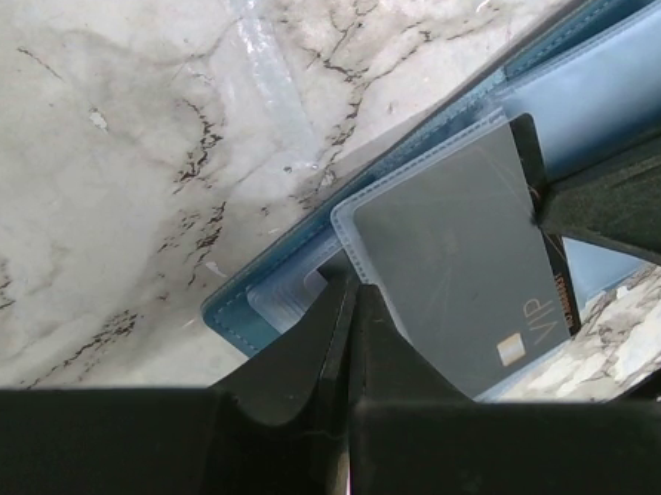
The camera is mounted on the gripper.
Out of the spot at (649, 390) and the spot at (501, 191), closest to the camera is the spot at (501, 191).
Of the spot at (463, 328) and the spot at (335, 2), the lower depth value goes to the spot at (335, 2).
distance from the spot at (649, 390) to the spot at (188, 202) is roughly 26 centimeters
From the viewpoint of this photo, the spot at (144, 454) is 3 centimeters away.
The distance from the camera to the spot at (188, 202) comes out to 14 centimeters.
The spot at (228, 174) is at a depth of 14 centimeters.
